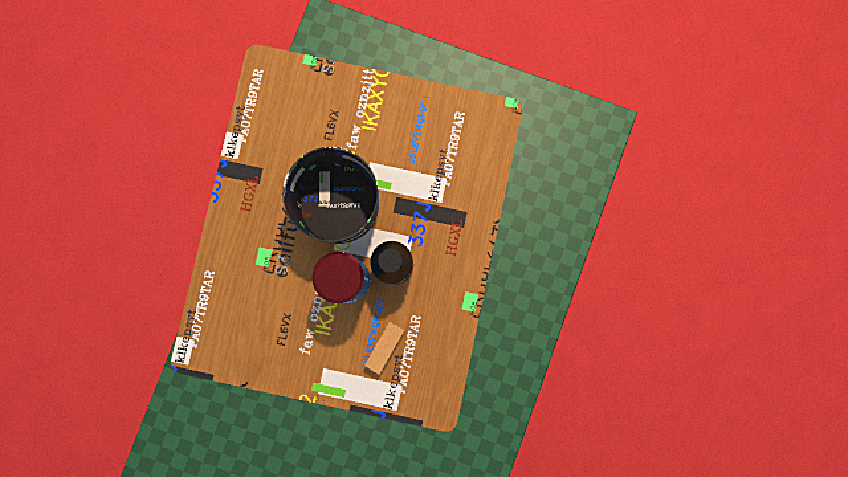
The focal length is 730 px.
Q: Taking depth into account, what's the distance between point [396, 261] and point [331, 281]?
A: 85 mm
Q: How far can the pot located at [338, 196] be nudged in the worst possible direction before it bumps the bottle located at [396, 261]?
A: 28 mm
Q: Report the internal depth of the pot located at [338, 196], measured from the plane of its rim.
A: 103 mm
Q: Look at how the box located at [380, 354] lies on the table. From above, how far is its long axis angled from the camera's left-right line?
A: 60°
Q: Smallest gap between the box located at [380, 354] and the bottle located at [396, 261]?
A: 51 mm
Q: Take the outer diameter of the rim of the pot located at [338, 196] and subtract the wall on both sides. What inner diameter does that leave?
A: 120 mm
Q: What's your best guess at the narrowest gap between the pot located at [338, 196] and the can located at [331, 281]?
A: 14 mm
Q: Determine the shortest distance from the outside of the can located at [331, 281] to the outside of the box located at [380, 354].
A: 51 mm
